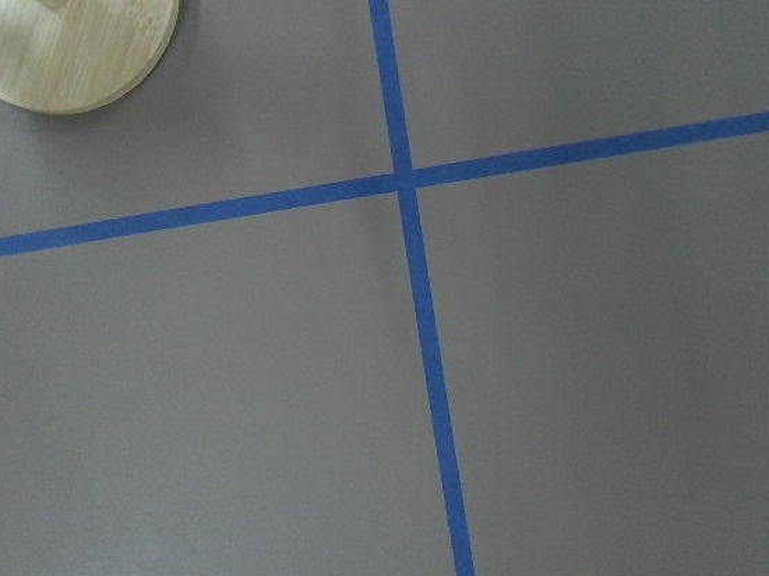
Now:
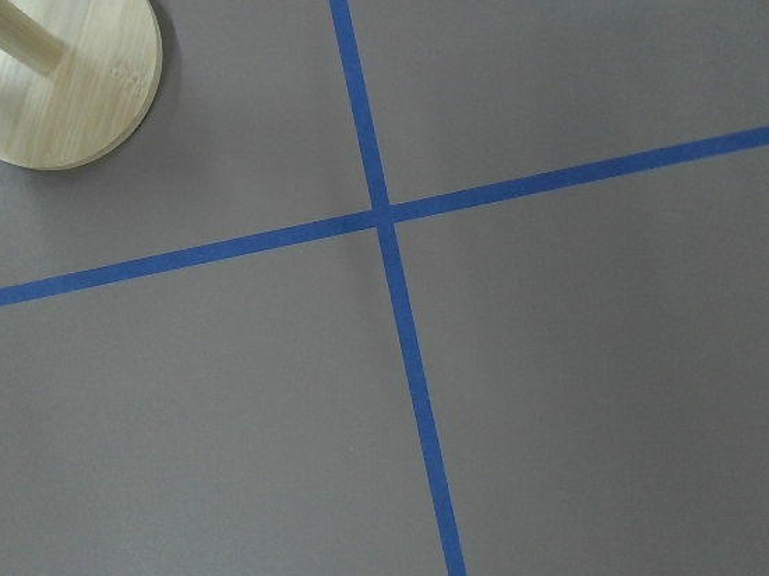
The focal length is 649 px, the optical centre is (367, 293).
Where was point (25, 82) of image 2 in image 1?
[33, 17]
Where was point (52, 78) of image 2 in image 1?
[61, 14]
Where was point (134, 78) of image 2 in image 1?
[149, 20]
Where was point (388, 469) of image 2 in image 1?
[398, 442]
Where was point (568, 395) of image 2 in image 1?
[587, 375]
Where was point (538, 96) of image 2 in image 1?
[574, 62]
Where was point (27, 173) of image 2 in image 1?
[31, 116]
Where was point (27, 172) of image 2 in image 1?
[31, 115]
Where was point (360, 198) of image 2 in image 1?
[382, 160]
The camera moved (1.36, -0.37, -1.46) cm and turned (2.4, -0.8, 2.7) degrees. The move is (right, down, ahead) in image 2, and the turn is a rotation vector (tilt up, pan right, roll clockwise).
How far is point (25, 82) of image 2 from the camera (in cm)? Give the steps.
Match in image 1: (33, 17)
Lens distortion: small
Without the rotation = (33, 17) rotated by (-2.4, 0.8, -2.7) degrees = (38, 66)
Parallax in y = 66 - 82 = -16 px
Pixels from centre = 66 - 293 = -227 px
Depth = (focal length · move down - pixels from centre · move ahead) / parallax = (649 · (-0.37) - (-227) · (-1.46)) / (-16) = (-240.13 - 331.42) / (-16) = -571.55 / (-16) = 35.7 cm
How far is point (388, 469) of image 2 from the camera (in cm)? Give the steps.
Match in image 1: (398, 442)
Lens distortion: small
Without the rotation = (398, 442) rotated by (-2.4, 0.8, -2.7) degrees = (415, 469)
Parallax in x = 415 - 388 = 27 px
Pixels from centre = 415 - 367 = 48 px
Depth = (focal length · move right - pixels from centre · move ahead) / parallax = (649 · 1.36 - 48 · (-1.46)) / 27 = (882.64 - (-70.08)) / 27 = 952.72 / 27 = 35.3 cm
